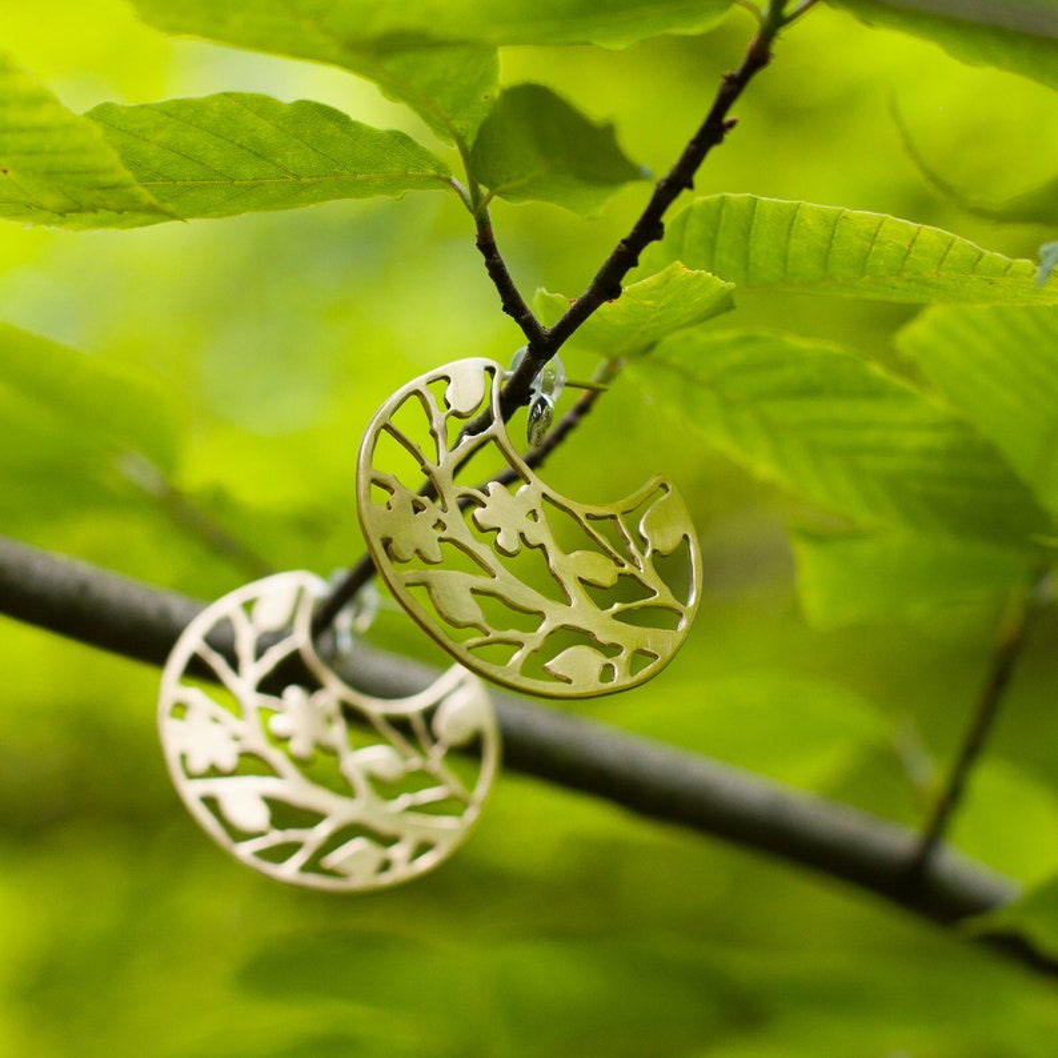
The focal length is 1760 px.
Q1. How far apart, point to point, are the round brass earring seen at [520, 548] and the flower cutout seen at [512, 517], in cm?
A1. Around 0.3 cm

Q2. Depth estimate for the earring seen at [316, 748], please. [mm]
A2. Around 233 mm

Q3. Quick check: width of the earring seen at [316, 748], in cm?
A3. Around 3.8 cm

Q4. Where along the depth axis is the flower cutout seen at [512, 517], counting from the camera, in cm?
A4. Around 16.7 cm

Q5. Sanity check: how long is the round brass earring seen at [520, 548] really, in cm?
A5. Around 3.6 cm

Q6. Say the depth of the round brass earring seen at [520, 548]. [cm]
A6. Around 16.8 cm

